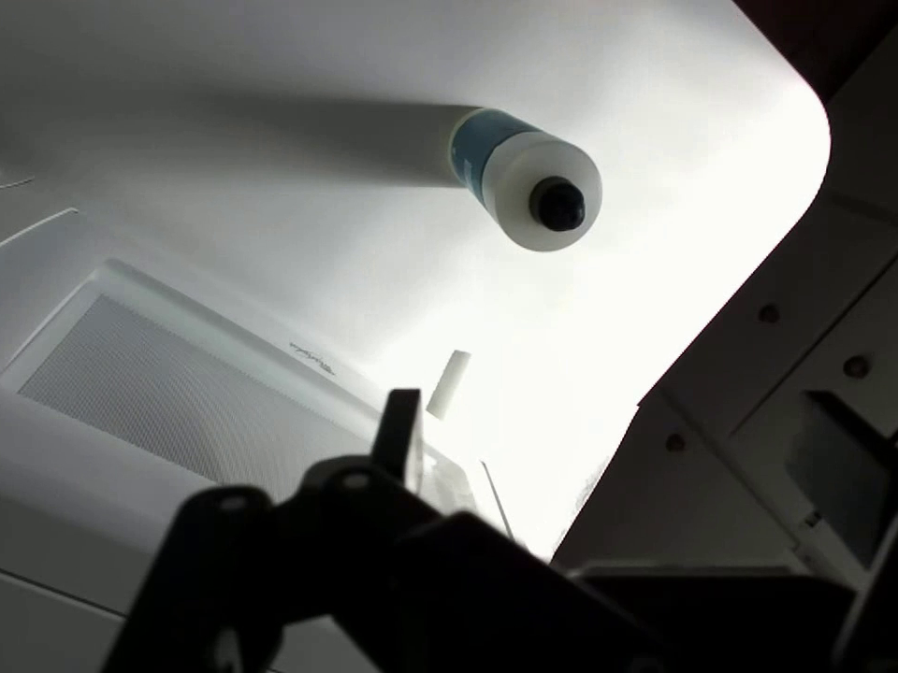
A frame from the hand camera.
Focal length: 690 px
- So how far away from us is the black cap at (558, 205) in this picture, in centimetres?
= 35.6
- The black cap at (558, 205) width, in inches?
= 1.3
